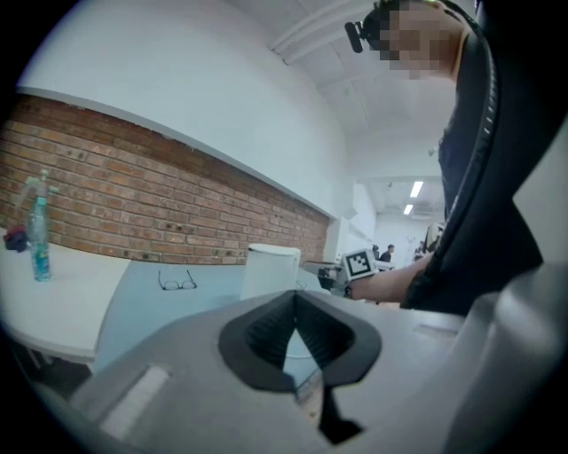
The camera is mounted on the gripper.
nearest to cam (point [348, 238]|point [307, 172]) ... Point [307, 172].
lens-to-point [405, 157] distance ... 1.5 m.
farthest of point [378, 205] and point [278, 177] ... Point [378, 205].
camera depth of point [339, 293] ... 0.3 m.
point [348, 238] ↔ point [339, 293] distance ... 2.8 m.
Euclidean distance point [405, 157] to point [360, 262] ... 2.2 m.
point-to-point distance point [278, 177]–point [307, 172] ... 0.4 m.
